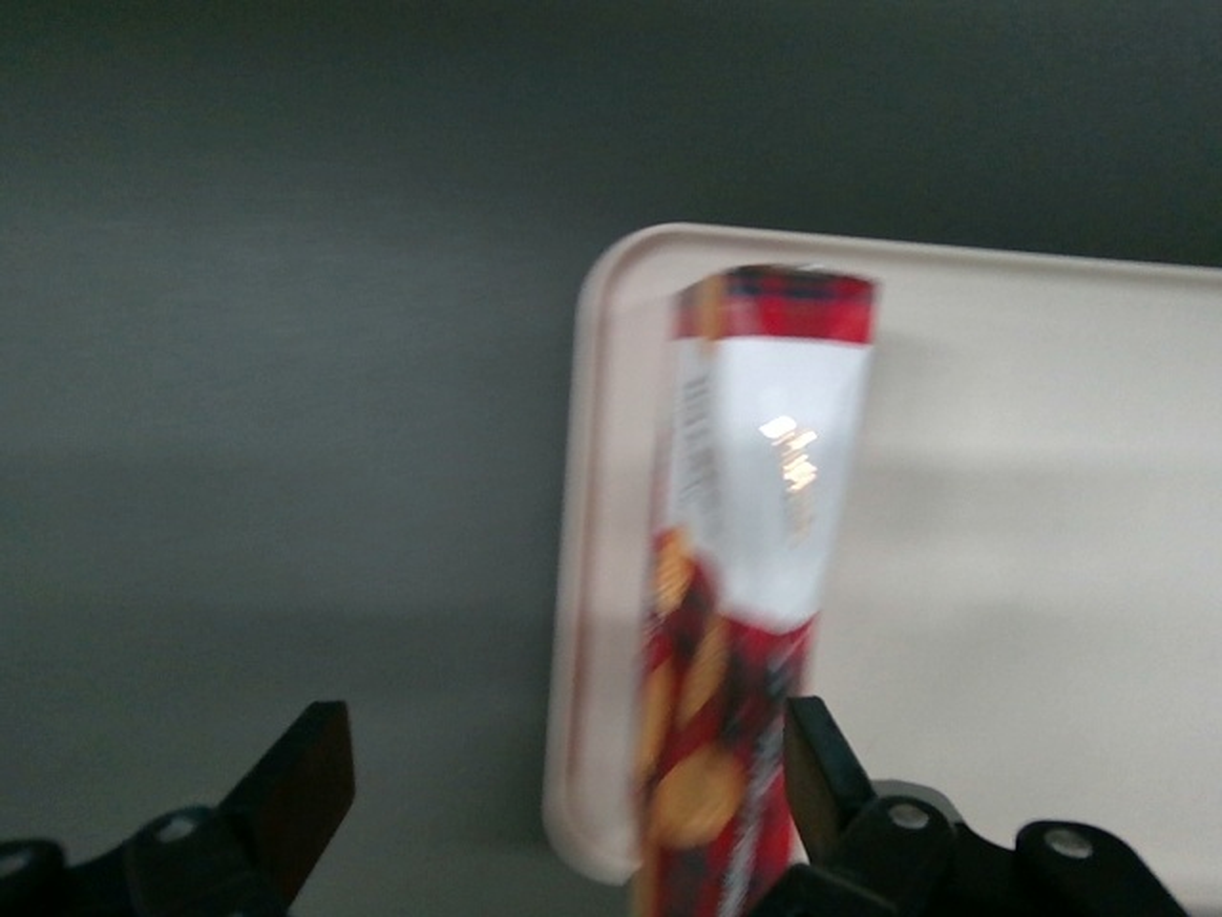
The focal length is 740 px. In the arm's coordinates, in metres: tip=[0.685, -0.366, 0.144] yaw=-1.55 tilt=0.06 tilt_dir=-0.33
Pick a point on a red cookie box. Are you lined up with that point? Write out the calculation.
Red cookie box: pixel (764, 495)
Going straight down, the gripper lands at: (577, 560)
Error right in the picture ~ 0.049 m
Error up in the picture ~ 0.043 m
Picture right, in the arm's axes = (cos(yaw), sin(yaw)) = (cos(-1.55), sin(-1.55)) = (0.021, -1.000)
Picture up, in the arm's axes = (-sin(yaw), cos(yaw)) = (1.000, 0.021)
Move = error right * picture right + error up * picture up = 0.049 * (0.021, -1.000) + 0.043 * (1.000, 0.021) = (0.044, -0.048) m
Target = tip + move = (0.685, -0.366) + (0.044, -0.048) = (0.729, -0.414) m
Distance to move = sqrt(0.044**2 + (-0.048)**2) = 0.065 m
Lined up (within 0.02 m)? 0.065 >= 0.02, so no
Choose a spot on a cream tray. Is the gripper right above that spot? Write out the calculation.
Cream tray: pixel (1030, 575)
Going straight down, the gripper lands at: (577, 560)
Error right in the picture ~ 0.189 m
Error up in the picture ~ -0.011 m
Picture right, in the arm's axes = (cos(yaw), sin(yaw)) = (cos(-1.55), sin(-1.55)) = (0.021, -1.000)
Picture up, in the arm's axes = (-sin(yaw), cos(yaw)) = (1.000, 0.021)
Move = error right * picture right + error up * picture up = 0.189 * (0.021, -1.000) + (-0.011) * (1.000, 0.021) = (-0.007, -0.189) m
Target = tip + move = (0.685, -0.366) + (-0.007, -0.189) = (0.678, -0.555) m
Distance to move = sqrt((-0.007)**2 + (-0.189)**2) = 0.189 m
Lined up (within 0.02 m)? 0.189 >= 0.02, so no
